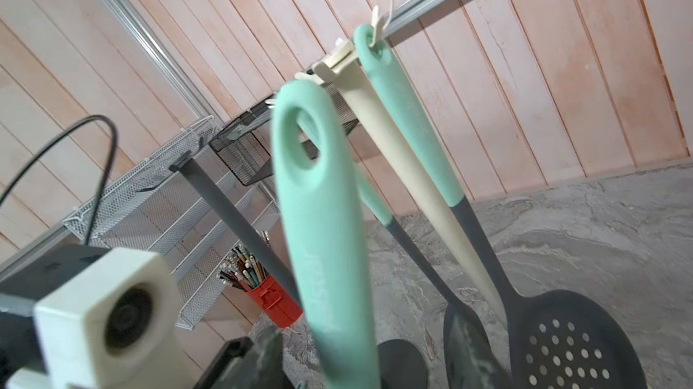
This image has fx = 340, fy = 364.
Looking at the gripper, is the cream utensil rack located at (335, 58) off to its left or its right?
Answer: Left
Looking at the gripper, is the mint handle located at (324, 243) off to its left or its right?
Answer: Left
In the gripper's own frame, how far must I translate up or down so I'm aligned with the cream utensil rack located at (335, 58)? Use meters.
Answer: 0.040 m up
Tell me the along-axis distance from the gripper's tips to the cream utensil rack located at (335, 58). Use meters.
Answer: 0.146 m
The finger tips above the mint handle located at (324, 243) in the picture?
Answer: No
